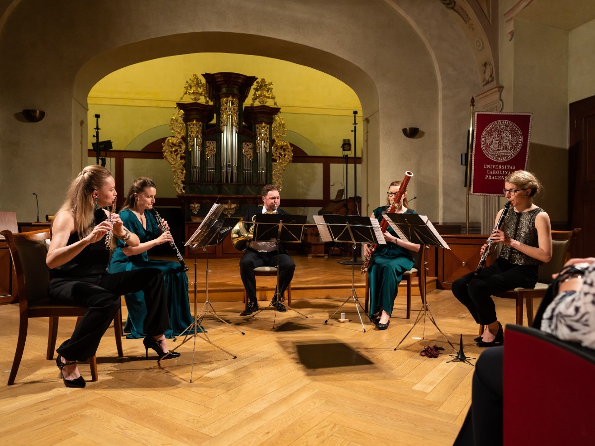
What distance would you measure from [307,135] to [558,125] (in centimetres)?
596

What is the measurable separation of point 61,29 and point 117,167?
4.55 m

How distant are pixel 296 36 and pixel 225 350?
14.7 ft

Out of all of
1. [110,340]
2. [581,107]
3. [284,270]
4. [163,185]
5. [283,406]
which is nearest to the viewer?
[283,406]

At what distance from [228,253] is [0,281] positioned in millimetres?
3883

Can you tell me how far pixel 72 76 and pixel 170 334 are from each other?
384 centimetres

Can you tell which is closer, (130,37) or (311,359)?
(311,359)

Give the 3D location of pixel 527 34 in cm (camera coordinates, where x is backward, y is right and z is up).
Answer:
(-573, 278, 228)

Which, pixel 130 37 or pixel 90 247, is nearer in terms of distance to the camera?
pixel 90 247

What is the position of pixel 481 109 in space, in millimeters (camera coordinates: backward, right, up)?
(-6367, 2472, 1527)

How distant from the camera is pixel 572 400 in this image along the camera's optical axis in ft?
3.34

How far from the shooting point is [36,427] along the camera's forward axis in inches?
81.5

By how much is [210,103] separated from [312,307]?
5.97 metres

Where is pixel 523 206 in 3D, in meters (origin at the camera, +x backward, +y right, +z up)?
(-3.25, 1.55, 0.11)

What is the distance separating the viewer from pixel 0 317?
4262 mm

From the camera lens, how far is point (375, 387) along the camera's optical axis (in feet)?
8.46

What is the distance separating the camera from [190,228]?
830 centimetres

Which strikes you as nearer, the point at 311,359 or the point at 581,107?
the point at 311,359

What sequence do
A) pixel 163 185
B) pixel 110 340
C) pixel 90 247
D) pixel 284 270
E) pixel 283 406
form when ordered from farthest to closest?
pixel 163 185
pixel 284 270
pixel 110 340
pixel 90 247
pixel 283 406

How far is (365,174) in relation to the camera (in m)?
7.01

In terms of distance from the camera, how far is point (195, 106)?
8.63 metres

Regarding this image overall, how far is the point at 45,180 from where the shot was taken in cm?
567

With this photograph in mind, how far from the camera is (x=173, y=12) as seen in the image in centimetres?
595
